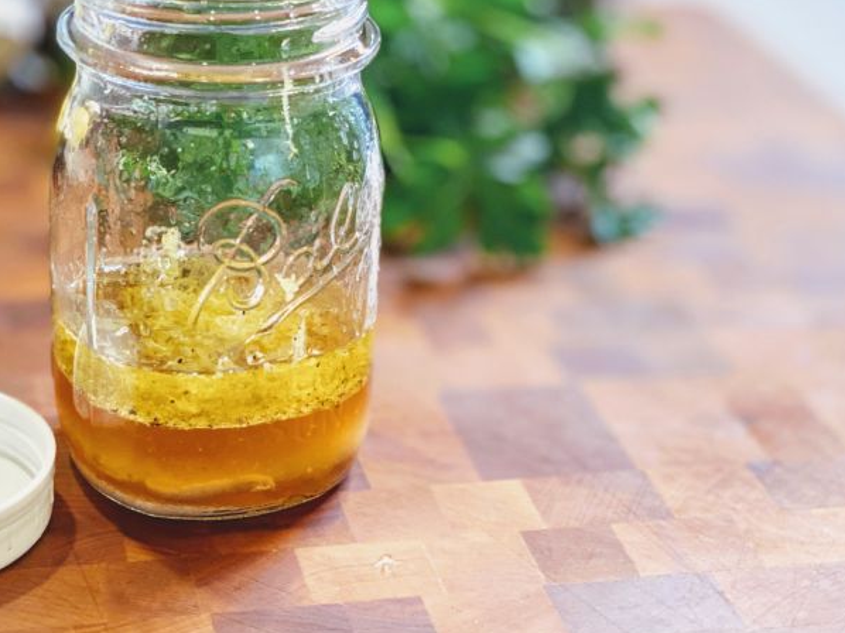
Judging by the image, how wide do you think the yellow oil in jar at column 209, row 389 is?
Roughly 3 inches
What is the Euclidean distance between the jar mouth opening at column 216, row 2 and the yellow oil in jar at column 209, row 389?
Roughly 4 inches
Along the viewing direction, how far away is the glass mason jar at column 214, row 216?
Roughly 24 inches
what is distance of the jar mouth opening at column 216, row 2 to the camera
Roughly 23 inches
